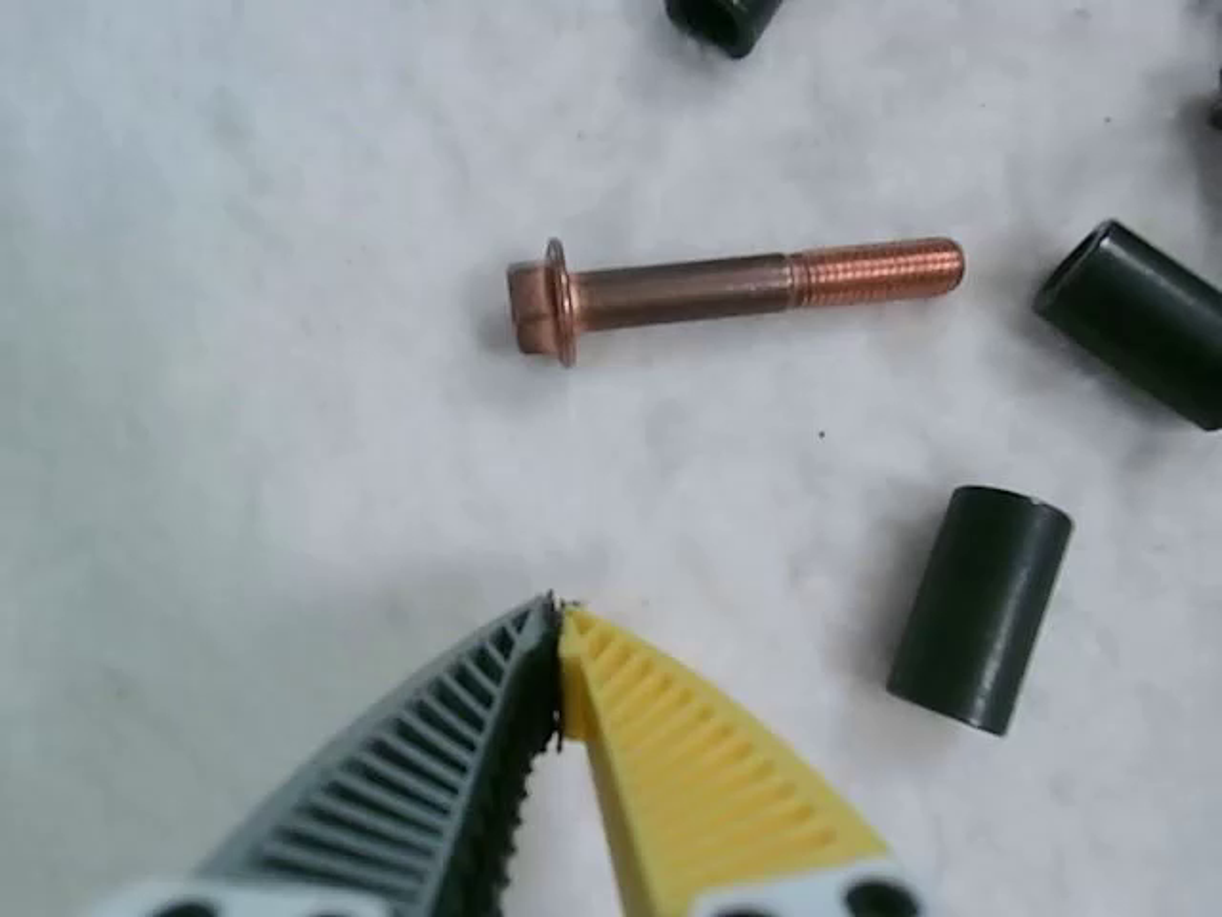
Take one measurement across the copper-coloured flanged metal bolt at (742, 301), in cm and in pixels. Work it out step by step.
True size ≈ 6.1 cm
Endpoints: (511, 304), (887, 300)
Size in pixels = sqrt((887 - 511)^2 + (304 - 300)^2) = 376 px
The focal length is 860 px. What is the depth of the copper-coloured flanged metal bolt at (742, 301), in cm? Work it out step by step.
Depth = focal length * true size / size in pixels = 860 * 6.1 / 376 = 14.0 cm
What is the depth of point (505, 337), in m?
0.149
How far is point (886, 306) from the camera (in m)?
0.146
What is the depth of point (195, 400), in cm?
14.9
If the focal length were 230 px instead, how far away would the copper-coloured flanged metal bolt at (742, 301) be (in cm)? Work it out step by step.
Depth = focal length * true size / size in pixels = 230 * 6.1 / 376 = 3.7 cm
